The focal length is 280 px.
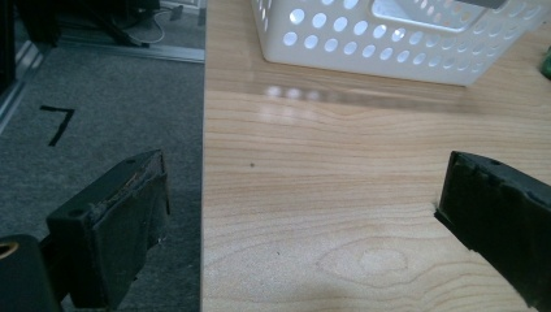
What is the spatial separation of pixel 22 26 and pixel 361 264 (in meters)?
1.409

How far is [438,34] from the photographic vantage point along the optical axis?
200 mm

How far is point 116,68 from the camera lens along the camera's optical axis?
109.6cm

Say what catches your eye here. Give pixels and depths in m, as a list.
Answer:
- white perforated basket (364, 64): 0.214 m

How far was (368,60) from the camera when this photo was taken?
0.212 m

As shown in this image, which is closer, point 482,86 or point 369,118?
point 369,118

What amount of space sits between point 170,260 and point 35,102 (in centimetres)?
71.0

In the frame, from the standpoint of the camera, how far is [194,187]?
0.858 metres

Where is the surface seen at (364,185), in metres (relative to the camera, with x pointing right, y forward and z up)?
(0.048, 0.154, -0.016)

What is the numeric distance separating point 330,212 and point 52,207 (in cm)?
85.1

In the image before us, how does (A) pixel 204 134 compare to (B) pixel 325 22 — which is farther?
(B) pixel 325 22

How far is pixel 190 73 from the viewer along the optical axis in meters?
1.184

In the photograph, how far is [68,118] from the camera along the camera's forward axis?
90.4 centimetres

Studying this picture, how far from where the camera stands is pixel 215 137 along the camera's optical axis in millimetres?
151

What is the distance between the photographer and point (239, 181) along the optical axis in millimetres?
137

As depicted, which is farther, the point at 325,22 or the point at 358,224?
the point at 325,22

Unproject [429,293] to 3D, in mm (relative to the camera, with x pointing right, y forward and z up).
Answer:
(68, 123, -60)

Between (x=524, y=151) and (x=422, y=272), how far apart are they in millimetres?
156
